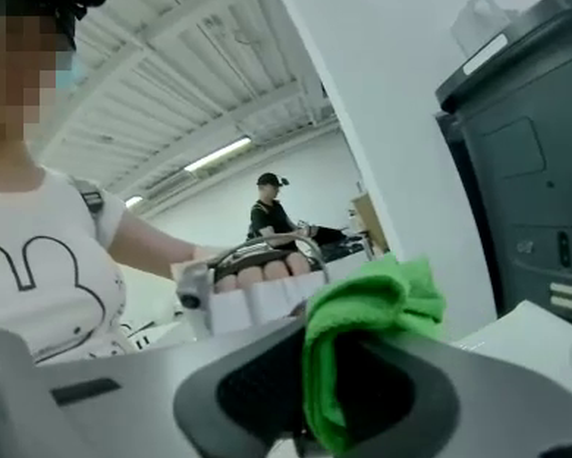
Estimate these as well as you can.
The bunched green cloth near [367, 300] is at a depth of 0.087 m.
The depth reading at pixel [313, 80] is 2.293 m.
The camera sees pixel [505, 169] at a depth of 0.363 m.
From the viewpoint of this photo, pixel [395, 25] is 1.134 m away.
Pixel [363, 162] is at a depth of 0.603 m.
